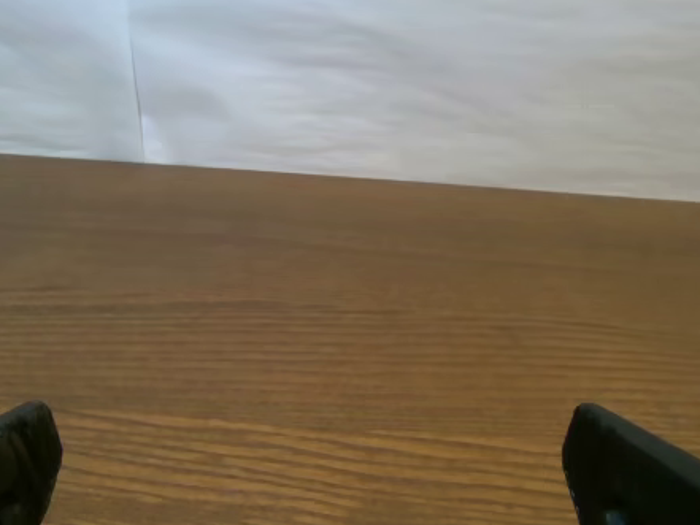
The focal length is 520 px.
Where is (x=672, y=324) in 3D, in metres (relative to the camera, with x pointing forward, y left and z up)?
(0.435, -0.258, -0.050)

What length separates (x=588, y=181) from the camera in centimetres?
63.4

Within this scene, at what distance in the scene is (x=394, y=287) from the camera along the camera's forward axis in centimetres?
44.2

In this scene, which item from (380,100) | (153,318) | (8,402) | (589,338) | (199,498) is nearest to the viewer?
(199,498)

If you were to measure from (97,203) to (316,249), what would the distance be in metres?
0.24

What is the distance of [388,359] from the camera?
367mm

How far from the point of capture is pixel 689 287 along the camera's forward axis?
19.09 inches

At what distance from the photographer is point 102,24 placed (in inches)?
20.94

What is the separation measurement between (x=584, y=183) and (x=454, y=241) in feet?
0.73

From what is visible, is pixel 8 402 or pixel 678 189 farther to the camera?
pixel 678 189

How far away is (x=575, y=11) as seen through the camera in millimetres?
531

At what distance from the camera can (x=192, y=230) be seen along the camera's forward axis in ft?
1.61

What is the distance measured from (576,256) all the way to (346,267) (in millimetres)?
226

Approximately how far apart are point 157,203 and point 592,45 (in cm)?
47.4

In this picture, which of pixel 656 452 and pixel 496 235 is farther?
pixel 496 235

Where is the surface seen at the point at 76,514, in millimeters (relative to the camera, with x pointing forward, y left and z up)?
(244, 135, -125)

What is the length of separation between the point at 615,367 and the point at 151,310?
1.122 ft

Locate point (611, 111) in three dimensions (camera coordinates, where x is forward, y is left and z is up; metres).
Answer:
(0.587, -0.283, 0.164)

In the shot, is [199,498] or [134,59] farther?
[134,59]

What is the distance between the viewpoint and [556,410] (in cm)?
34.1

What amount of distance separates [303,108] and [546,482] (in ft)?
1.45

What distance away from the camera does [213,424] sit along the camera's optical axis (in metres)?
0.30

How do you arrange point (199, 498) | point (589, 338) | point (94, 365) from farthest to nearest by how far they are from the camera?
point (589, 338)
point (94, 365)
point (199, 498)
